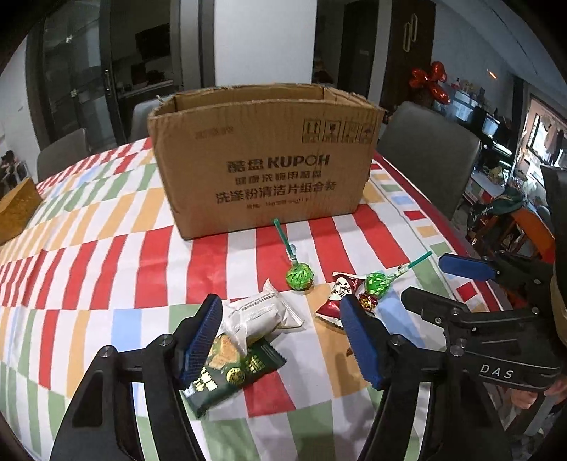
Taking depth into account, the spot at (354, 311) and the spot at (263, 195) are 161mm apart.
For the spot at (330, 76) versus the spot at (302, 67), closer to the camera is the spot at (302, 67).
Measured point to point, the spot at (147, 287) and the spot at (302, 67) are 1412mm apart.
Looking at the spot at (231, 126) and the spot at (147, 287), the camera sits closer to the spot at (231, 126).
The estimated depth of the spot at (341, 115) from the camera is 173mm.
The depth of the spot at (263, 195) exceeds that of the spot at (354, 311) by 128mm.
